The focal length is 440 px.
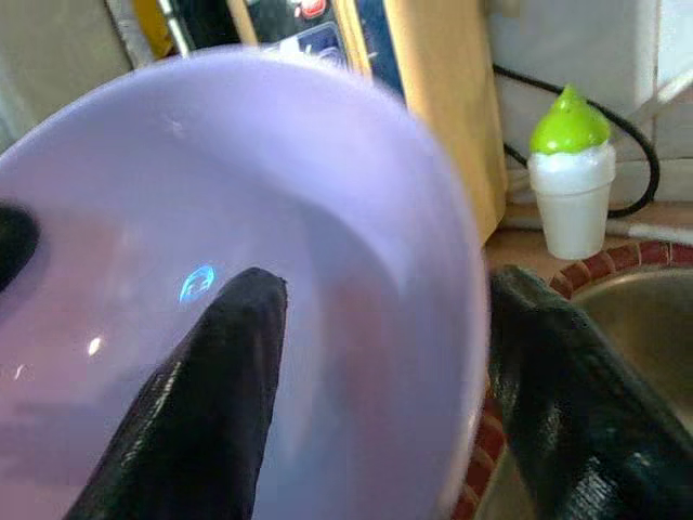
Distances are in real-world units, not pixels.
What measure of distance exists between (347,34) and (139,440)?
265mm

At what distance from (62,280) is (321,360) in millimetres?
86

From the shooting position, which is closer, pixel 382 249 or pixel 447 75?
pixel 382 249

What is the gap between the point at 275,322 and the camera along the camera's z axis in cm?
9.0

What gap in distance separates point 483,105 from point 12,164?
28.8 centimetres

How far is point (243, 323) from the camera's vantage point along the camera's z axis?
0.247ft

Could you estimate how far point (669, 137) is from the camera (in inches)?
12.90

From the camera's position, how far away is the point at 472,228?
0.259ft

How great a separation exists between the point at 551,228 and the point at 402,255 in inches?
9.49

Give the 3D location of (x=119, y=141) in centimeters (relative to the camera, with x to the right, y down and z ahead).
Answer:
(-7.0, -3.5, 13.4)

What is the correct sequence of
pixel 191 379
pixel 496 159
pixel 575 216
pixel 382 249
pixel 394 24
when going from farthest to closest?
pixel 496 159 → pixel 575 216 → pixel 394 24 → pixel 382 249 → pixel 191 379

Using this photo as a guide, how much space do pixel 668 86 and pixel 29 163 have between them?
1.276ft

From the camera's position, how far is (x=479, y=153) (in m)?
0.313

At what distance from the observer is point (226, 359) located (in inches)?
2.64

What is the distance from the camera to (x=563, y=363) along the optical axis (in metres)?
0.066

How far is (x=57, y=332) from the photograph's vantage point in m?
0.135

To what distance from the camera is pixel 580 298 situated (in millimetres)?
291

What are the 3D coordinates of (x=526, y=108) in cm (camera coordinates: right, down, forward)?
(15.6, -12.5, 37.2)

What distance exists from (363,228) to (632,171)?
0.316 meters

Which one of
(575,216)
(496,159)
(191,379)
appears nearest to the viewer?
(191,379)

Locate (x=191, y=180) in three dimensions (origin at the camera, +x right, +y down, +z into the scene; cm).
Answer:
(-5.1, -2.4, 14.2)

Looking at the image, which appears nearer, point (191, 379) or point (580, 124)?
point (191, 379)

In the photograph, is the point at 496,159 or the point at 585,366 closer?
the point at 585,366
